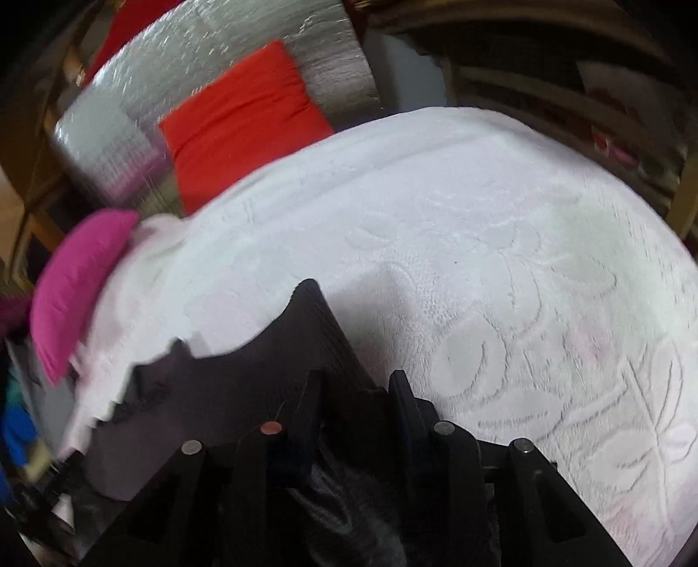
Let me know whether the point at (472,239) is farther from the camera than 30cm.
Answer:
no
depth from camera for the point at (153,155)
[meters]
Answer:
roughly 0.561m
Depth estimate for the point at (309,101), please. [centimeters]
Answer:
roughly 48.3cm
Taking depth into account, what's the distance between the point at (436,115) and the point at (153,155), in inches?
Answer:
roughly 31.8in
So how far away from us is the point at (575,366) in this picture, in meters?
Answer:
roughly 0.113m
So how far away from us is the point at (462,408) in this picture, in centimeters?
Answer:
roughly 13.3cm
